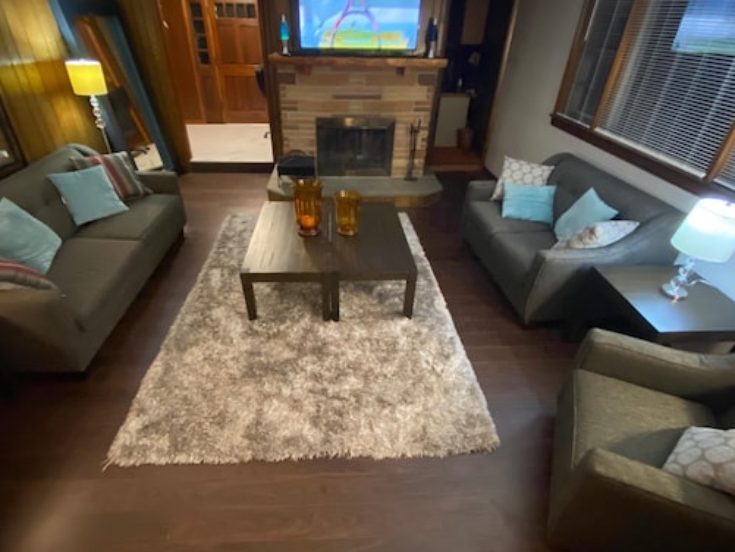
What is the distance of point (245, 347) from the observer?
7.79 ft

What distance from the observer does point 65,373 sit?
6.87ft

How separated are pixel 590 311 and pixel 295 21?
11.8 ft

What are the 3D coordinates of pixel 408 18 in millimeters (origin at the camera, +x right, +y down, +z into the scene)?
(382, -2463, 3847)

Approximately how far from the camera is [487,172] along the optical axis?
522 cm

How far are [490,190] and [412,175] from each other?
140 centimetres

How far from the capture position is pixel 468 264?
333 centimetres

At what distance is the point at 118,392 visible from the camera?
207 cm

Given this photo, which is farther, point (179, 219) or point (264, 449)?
point (179, 219)

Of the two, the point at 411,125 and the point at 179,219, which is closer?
the point at 179,219

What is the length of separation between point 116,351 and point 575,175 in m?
3.41

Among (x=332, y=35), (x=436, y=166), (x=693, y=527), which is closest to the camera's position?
(x=693, y=527)

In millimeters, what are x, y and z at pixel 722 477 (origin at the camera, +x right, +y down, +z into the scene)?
(1035, 591, 1215)

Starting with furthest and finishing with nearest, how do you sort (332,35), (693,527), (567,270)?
(332,35), (567,270), (693,527)

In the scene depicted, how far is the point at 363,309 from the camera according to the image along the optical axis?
8.98 feet

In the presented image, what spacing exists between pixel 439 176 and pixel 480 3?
89.3 inches

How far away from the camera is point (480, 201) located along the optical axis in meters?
3.35

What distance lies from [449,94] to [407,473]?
4.99 m

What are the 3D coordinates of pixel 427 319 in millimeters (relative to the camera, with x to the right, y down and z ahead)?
(394, 290, 2677)

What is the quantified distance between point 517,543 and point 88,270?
2.60 m

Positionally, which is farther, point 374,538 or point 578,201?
point 578,201

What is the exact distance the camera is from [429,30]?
3918 millimetres

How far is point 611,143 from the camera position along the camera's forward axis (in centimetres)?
308
